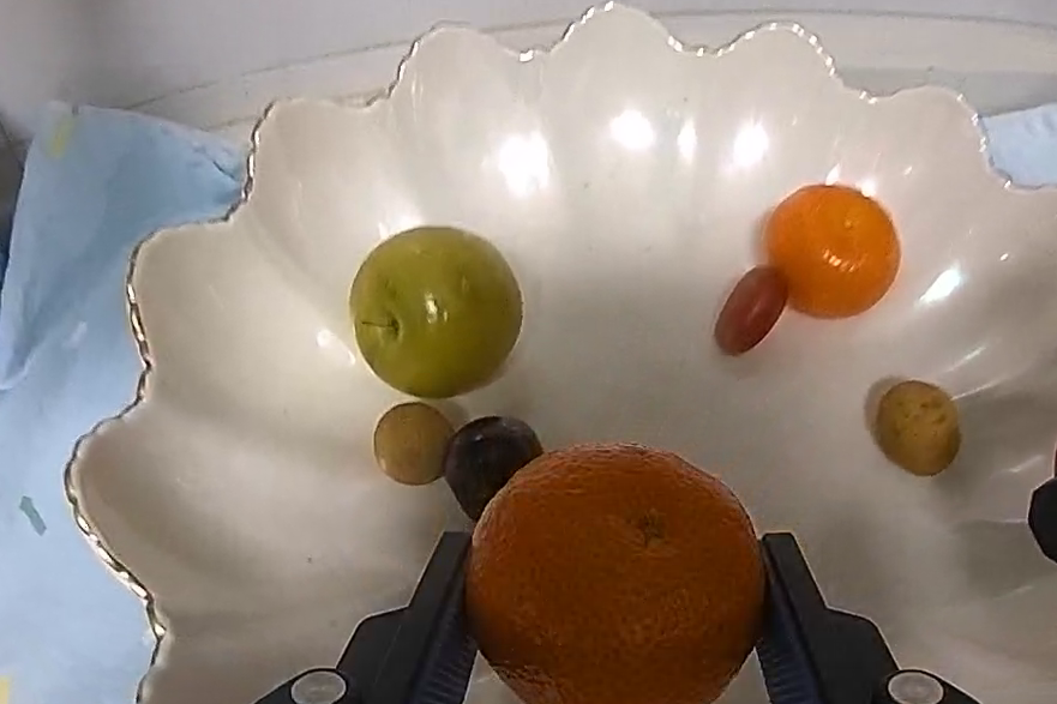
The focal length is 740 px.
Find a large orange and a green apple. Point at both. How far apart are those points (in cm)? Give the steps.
Large orange: at (616, 589), depth ~ 9.2 cm
Green apple: at (436, 307), depth ~ 18.6 cm
Difference across the image ~ 6.3 cm
Depth difference = 18.6 - 9.2 = 9.4 cm
Distance = sqrt(difference across the image**2 + depth difference**2) = sqrt(6.3**2 + 9.4**2) = 11.3 cm
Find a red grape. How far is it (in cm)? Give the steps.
Location: (751, 307)
Edges: (722, 350), (777, 274)
Span in pixels = sqrt((777 - 722)**2 + (350 - 274)**2) = 94 px
Actual span ~ 2.9 cm
Distance = focal length * actual span / span in pixels = 740 * 2.9 / 94 = 22.8 cm
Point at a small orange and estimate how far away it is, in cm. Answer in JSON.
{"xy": [832, 251], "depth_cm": 21.8}
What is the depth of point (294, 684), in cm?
7.5
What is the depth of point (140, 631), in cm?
16.6
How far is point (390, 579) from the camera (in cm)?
17.6
